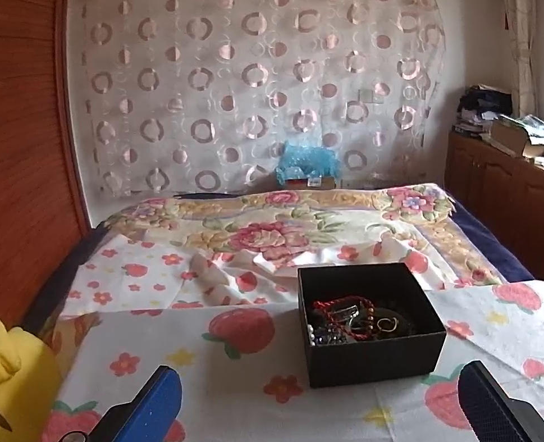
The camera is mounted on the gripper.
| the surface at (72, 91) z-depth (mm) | 1853 |
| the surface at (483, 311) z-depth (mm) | 369 |
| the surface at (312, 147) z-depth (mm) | 2136 |
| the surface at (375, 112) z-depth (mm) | 2039 |
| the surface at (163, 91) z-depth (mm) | 1932 |
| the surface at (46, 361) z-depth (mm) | 483 |
